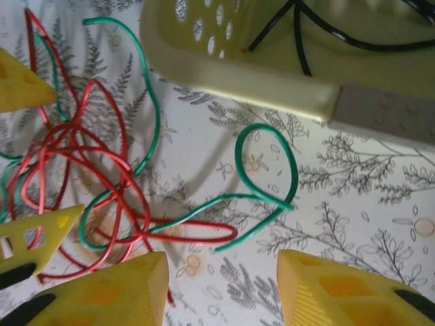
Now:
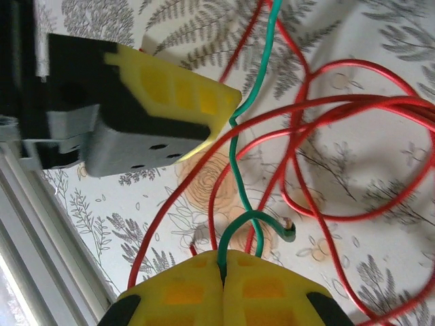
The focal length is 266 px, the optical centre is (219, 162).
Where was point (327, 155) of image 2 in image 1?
[170, 188]
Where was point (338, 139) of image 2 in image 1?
[174, 174]
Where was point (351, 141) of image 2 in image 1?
[182, 173]
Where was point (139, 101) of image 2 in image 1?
moved
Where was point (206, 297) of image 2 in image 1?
on the gripper
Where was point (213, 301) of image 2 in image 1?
on the gripper
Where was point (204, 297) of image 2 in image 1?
on the gripper
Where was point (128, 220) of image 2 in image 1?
hidden
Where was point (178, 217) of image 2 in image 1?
hidden
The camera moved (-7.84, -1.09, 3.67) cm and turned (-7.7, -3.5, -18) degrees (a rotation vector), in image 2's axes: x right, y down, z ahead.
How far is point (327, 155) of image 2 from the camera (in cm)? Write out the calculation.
Same point in image 1: (170, 188)
Lens distortion: small
Corrected for the turn = (170, 188) rotated by (7.7, 3.5, 18) degrees = (186, 139)
Parallax in x = 186 - 327 = -141 px
Pixels from centre = 186 - 219 = -33 px
Depth = (focal length · move right - pixels from centre · move ahead) / parallax = (266 · (-7.84) - (-33) · 3.67) / (-141) = (-2085.44 - (-121.11)) / (-141) = -1964.33 / (-141) = 13.9 cm
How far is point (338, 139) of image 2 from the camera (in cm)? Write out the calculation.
Same point in image 1: (174, 174)
Lens distortion: small
Corrected for the turn = (174, 174) rotated by (7.7, 3.5, 18) degrees = (194, 127)
Parallax in x = 194 - 338 = -144 px
Pixels from centre = 194 - 219 = -25 px
Depth = (focal length · move right - pixels from centre · move ahead) / parallax = (266 · (-7.84) - (-25) · 3.67) / (-144) = (-2085.44 - (-91.75)) / (-144) = -1993.69 / (-144) = 13.8 cm
